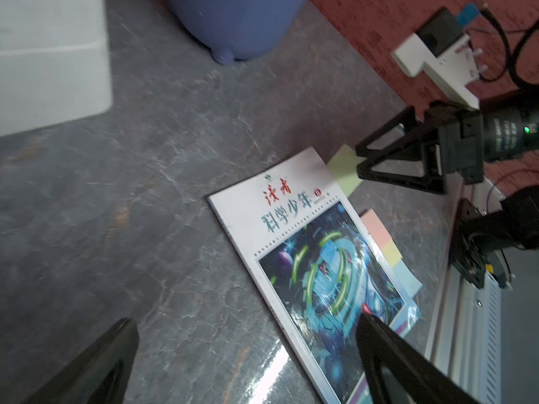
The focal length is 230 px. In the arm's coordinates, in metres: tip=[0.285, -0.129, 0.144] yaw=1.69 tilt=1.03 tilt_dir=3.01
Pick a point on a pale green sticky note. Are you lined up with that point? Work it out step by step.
Pale green sticky note: pixel (342, 170)
Spot straight below the gripper: (188, 330)
Offset right in the image ≈ 0.230 m
Offset up in the image ≈ 0.223 m
Image right, in the arm's axes = (cos(yaw), sin(yaw)) = (cos(1.69), sin(1.69)) = (-0.119, 0.993)
Image up, in the arm's axes = (-sin(yaw), cos(yaw)) = (-0.993, -0.119)
Move = offset right * image right + offset up * image up = 0.230 * (-0.119, 0.993) + 0.223 * (-0.993, -0.119) = (-0.249, 0.202) m
Goal = tip + move = (0.285, -0.129) + (-0.249, 0.202) = (0.036, 0.073) m
Length of the move = sqrt((-0.249)^2 + 0.202^2) = 0.321 m
Lined up (within 0.02 m)? 0.321 >= 0.02, so no
